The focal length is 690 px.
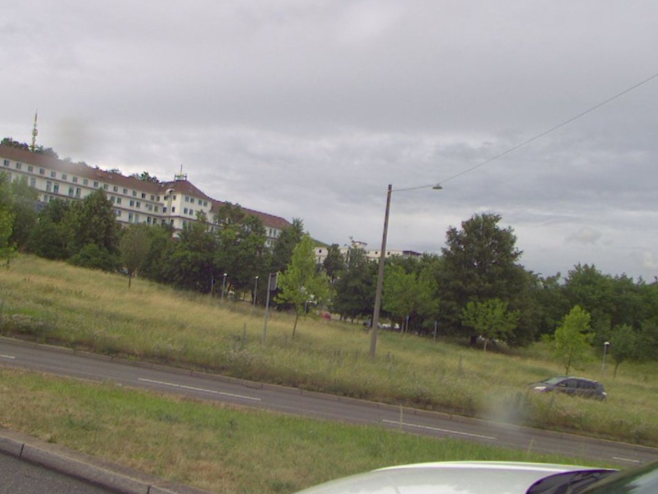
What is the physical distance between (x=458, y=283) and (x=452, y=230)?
21.6 ft

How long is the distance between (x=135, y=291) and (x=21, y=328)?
145 feet

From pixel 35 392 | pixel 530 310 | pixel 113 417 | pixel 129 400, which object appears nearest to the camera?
pixel 113 417

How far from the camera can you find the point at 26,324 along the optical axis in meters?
20.0

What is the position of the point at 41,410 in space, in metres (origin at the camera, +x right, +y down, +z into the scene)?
(-3.50, 1.91, 8.05)

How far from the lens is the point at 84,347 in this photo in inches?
788

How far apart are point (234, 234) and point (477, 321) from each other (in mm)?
28476

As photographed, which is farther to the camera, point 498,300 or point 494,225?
point 494,225

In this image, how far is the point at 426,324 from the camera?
76.5m

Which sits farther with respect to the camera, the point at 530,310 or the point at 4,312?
the point at 530,310

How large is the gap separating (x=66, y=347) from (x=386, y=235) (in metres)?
26.4

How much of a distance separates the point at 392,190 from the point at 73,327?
2652cm

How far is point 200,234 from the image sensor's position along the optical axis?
79363mm

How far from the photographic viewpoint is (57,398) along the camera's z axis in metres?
9.90

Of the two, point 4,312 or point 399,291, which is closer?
point 4,312

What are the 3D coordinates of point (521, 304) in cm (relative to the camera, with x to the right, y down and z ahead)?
(2130, 621, 7823)

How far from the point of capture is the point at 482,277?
7662cm

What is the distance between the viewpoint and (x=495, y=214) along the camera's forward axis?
3118 inches

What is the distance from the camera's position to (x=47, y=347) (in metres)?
19.4

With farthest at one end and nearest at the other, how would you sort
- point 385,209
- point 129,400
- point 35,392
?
1. point 385,209
2. point 129,400
3. point 35,392

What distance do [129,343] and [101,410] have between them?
39.4ft

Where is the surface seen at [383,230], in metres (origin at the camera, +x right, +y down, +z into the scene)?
(3.32, -0.96, 43.43)

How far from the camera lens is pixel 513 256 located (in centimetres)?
7870
